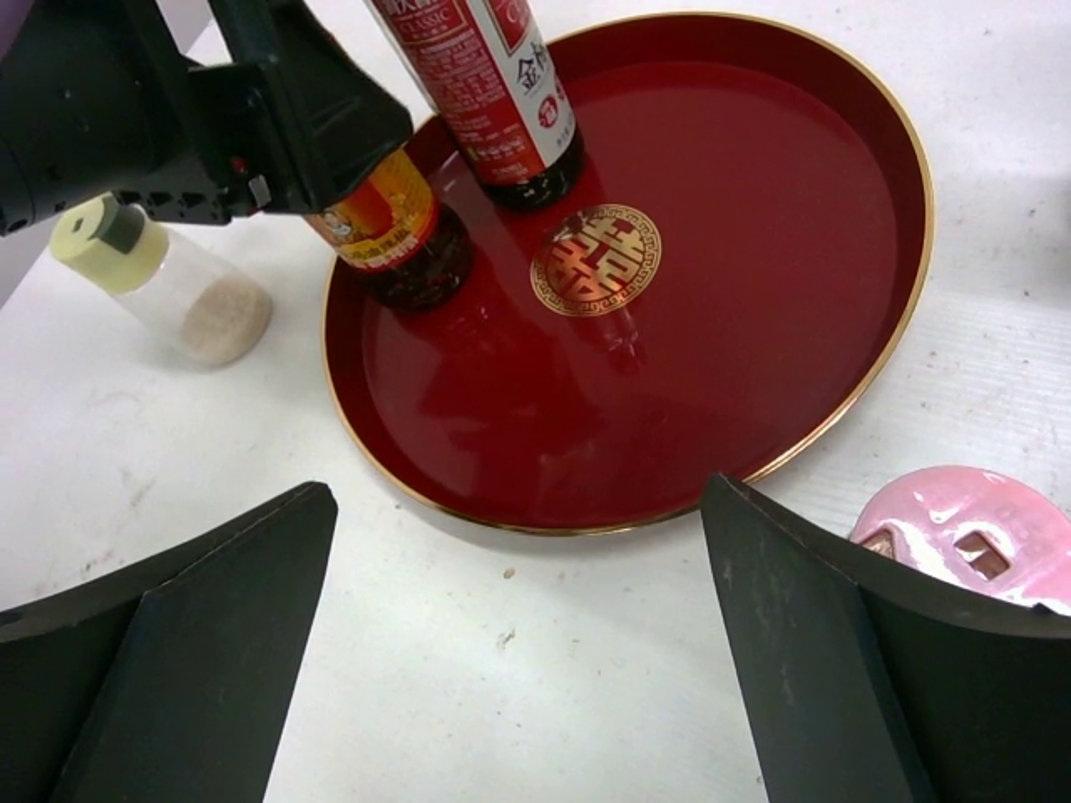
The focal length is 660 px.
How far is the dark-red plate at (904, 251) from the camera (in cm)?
30.0
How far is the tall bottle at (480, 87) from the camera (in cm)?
31.1
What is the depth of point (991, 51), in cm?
31.3
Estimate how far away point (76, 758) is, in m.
0.07
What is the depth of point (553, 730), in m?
0.26
